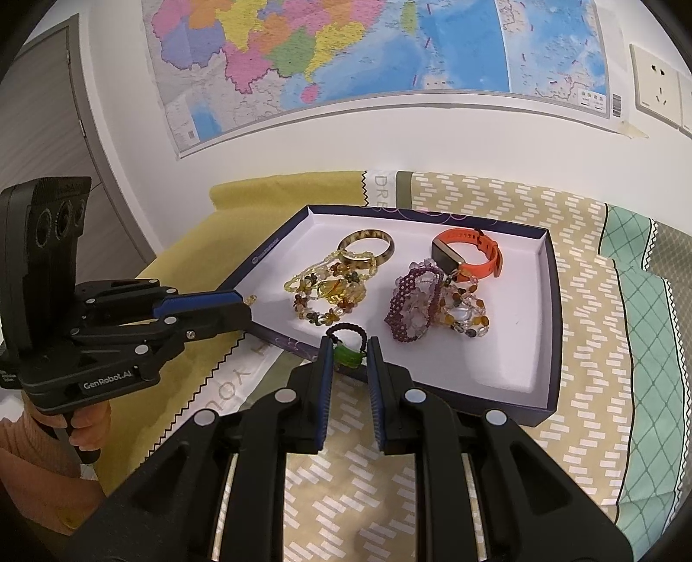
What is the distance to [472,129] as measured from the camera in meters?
0.262

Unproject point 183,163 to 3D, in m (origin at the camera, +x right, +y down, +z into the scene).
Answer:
(-0.473, -0.329, 0.606)

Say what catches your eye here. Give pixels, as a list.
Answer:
- black cord (346, 357)

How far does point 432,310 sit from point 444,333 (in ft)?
0.071

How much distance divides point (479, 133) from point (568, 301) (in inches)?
8.61

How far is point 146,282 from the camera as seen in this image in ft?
0.497

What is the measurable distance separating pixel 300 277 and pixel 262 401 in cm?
20.8

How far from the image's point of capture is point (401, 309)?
21.0cm

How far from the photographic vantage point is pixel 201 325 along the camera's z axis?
126mm

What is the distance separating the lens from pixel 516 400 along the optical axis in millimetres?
137

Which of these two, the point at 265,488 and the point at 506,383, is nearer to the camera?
the point at 265,488

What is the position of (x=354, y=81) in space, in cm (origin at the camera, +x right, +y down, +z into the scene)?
(0.8, -26.6, 28.8)

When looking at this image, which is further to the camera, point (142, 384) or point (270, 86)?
point (270, 86)

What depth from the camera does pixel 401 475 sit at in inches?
4.89

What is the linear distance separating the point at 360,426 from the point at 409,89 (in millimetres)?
357

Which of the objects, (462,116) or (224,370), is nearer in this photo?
(224,370)

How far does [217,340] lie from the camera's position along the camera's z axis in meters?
0.239

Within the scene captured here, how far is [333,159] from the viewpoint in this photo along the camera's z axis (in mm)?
392
